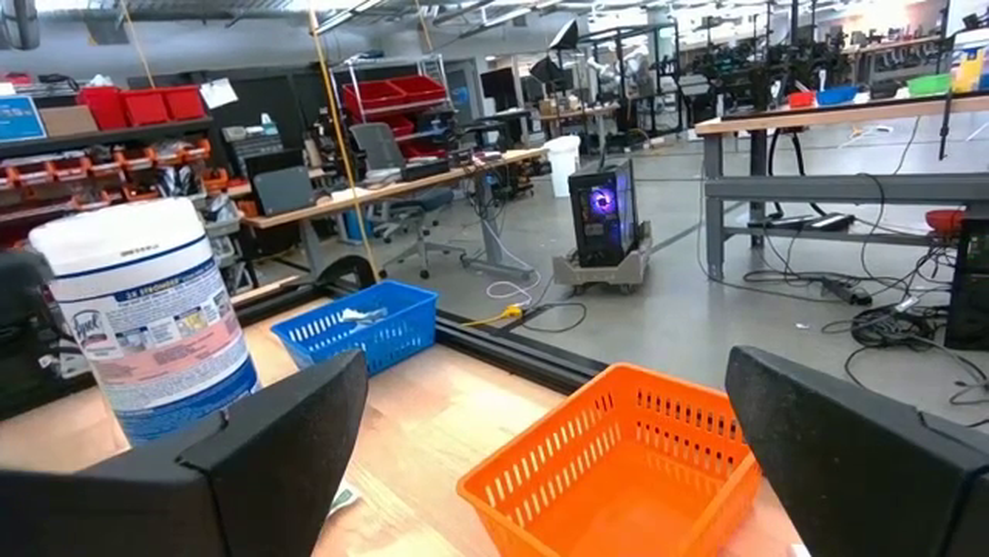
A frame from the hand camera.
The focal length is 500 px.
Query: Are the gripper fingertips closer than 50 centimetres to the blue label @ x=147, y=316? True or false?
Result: True
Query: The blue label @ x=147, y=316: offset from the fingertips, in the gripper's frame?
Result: Left by 23.0 centimetres, down by 7.3 centimetres and forward by 18.5 centimetres
